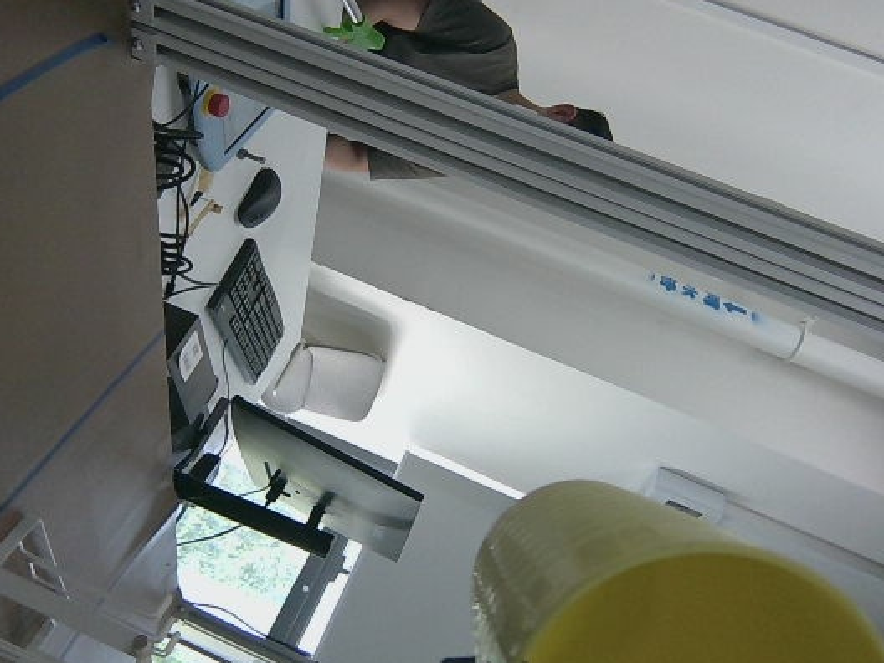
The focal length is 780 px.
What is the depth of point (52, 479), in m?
0.778
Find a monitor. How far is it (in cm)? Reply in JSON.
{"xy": [349, 498], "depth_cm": 121.8}
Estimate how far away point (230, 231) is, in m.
1.244
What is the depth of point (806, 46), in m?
2.288
